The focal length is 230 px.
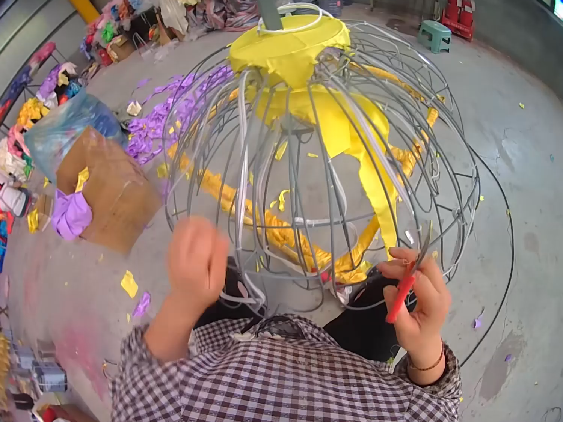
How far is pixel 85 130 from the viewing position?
1038 mm

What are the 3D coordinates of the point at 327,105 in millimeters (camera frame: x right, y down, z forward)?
(78, -178, 357)

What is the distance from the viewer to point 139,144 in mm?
1583

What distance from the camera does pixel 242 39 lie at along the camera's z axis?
0.33m

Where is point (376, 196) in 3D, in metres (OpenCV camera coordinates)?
(0.158, -0.026, 0.364)

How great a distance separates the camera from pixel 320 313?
88.3cm

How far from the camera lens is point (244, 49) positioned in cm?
30.1

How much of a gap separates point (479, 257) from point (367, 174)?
97.3 centimetres

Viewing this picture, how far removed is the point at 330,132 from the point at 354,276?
29.6 cm

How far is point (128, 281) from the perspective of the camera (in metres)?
1.13

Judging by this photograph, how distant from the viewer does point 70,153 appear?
1.10 metres

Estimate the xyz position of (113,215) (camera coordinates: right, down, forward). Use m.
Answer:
(-0.949, 0.015, 1.057)

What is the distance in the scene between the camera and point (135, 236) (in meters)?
1.29

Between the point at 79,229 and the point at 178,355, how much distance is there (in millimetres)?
1038

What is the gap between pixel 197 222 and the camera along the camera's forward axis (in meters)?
0.24
